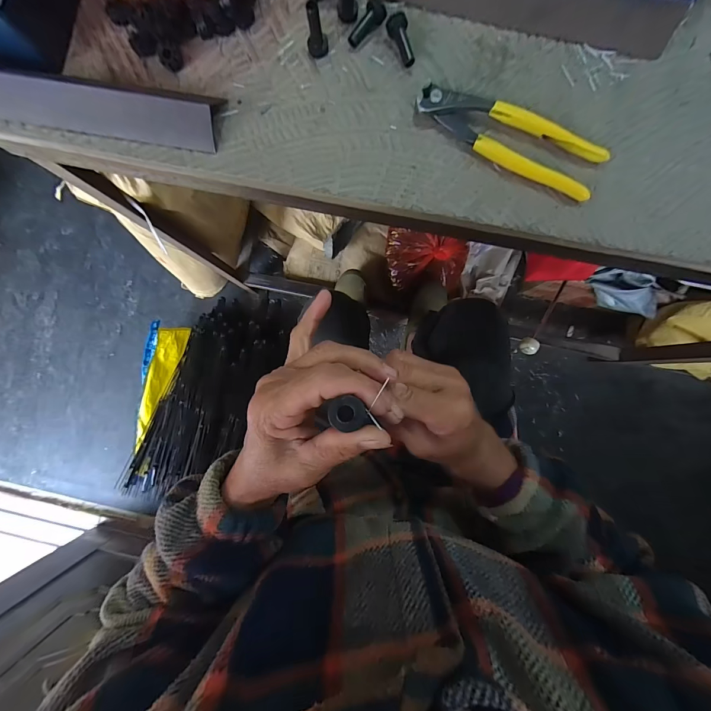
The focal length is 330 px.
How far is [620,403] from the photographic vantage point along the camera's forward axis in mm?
1077

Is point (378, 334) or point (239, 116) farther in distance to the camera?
point (378, 334)

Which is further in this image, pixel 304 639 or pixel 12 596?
pixel 12 596

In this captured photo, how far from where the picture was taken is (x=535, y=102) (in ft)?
0.971

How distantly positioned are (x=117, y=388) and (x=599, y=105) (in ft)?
4.571

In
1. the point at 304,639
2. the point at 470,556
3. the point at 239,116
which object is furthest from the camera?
the point at 239,116

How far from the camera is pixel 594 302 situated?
933 millimetres

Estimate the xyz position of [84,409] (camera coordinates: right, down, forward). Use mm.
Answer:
(-927, 185, 1143)

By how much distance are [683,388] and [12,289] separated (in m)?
2.224

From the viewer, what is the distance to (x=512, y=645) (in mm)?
175

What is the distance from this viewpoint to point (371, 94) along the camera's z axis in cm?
29.8

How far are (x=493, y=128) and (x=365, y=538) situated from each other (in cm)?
36.1

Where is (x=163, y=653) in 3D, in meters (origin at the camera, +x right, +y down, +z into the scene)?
(-0.124, 0.193, 0.216)

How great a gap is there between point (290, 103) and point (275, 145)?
41mm

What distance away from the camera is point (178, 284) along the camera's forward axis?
44.68 inches

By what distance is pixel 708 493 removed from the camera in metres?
1.091

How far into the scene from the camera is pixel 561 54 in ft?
0.983

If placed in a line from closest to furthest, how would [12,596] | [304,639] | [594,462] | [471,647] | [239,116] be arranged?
1. [471,647]
2. [304,639]
3. [239,116]
4. [12,596]
5. [594,462]

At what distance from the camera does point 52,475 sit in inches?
45.74

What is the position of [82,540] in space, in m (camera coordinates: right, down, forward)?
(-0.845, 0.573, 1.036)

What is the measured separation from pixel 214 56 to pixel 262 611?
45.0 cm

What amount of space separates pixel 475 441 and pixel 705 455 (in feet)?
4.316
